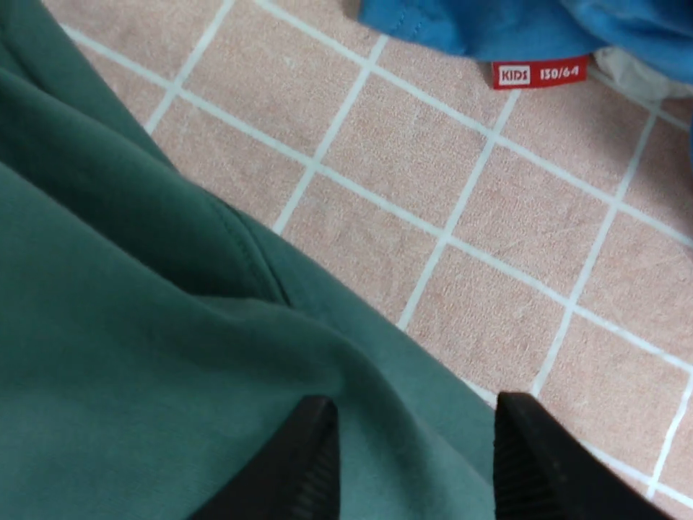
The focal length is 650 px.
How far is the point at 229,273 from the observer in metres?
0.183

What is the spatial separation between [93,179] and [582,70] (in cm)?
15.0

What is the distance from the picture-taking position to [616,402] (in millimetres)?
202

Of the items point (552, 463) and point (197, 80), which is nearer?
point (552, 463)

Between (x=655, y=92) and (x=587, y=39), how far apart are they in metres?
0.040

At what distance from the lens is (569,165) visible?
216 millimetres

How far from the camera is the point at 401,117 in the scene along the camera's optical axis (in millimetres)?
213

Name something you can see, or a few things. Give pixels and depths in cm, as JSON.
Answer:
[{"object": "red size tag", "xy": [539, 73], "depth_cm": 20.9}]

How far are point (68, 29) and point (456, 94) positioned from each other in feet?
0.395

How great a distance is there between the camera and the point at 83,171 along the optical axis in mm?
182

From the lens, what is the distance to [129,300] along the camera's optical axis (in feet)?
0.551

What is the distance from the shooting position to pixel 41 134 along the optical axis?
0.182 metres

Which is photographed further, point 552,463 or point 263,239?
point 263,239

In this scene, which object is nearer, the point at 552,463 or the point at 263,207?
the point at 552,463

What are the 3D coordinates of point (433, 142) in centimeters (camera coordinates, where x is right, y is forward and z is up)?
(2.8, 21.2, 3.8)

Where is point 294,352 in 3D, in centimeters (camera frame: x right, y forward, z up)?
(-1.3, 16.9, -2.4)

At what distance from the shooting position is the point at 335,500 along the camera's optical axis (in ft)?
0.360

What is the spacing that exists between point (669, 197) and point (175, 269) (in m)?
0.163
